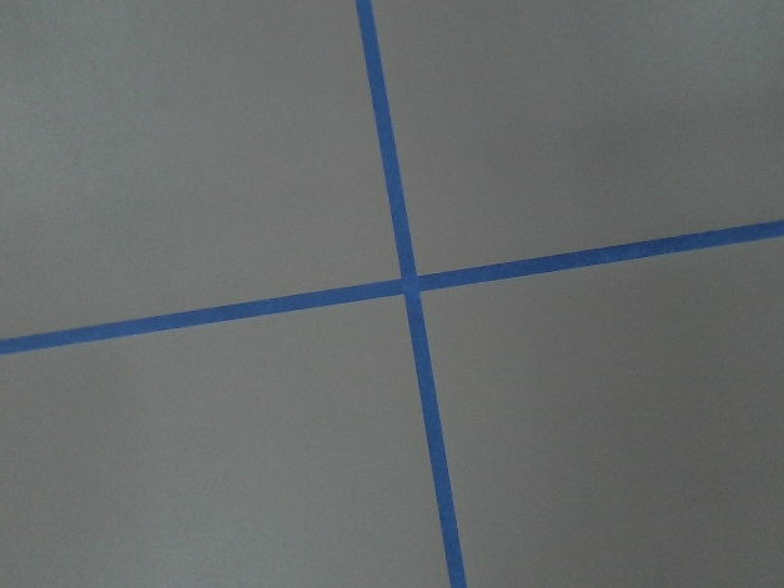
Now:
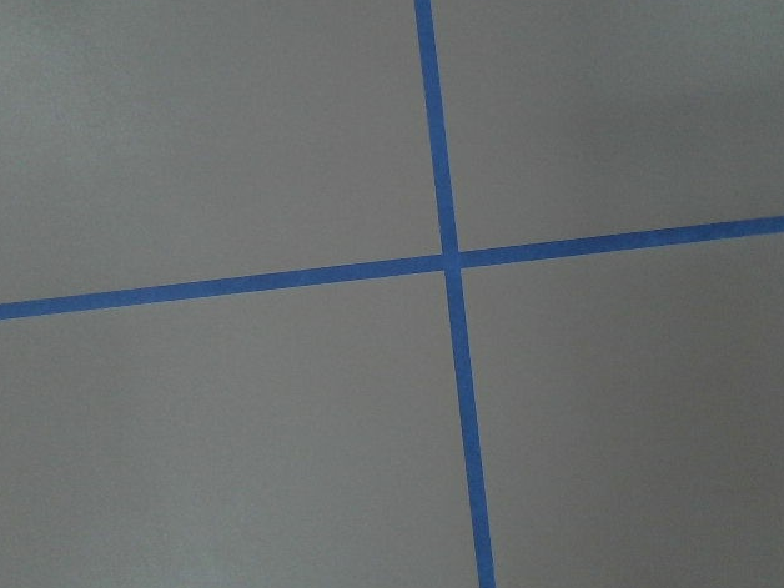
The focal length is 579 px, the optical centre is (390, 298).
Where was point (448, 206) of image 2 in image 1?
[405, 232]
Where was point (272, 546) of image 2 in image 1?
[252, 567]
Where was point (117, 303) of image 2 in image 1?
[94, 340]
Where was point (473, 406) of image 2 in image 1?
[439, 424]
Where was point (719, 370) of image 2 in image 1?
[675, 378]
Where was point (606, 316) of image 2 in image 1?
[562, 331]
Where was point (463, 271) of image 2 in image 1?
[423, 294]
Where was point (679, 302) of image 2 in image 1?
[632, 315]
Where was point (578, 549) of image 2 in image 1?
[546, 558]
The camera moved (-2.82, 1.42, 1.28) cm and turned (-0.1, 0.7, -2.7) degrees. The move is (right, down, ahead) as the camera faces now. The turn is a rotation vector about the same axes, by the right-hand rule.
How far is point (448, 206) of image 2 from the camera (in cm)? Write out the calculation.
Match in image 1: (405, 232)
Lens distortion: small
Corrected for the turn = (405, 232) rotated by (0.1, -0.7, 2.7) degrees = (401, 232)
Parallax in x = 401 - 448 = -47 px
Pixels from centre = 401 - 390 = 11 px
Depth = (focal length * move right - pixels from centre * move ahead) / parallax = (579 * (-2.82) - 11 * 1.28) / (-47) = (-1632.78 - 14.08) / (-47) = -1646.86 / (-47) = 35.0 cm
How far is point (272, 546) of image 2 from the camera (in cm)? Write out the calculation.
Match in image 1: (252, 567)
Lens distortion: small
Corrected for the turn = (252, 567) rotated by (0.1, -0.7, 2.7) degrees = (232, 560)
Parallax in x = 232 - 272 = -40 px
Pixels from centre = 232 - 390 = -158 px
Depth = (focal length * move right - pixels from centre * move ahead) / parallax = (579 * (-2.82) - (-158) * 1.28) / (-40) = (-1632.78 - (-202.24)) / (-40) = -1430.54 / (-40) = 35.8 cm
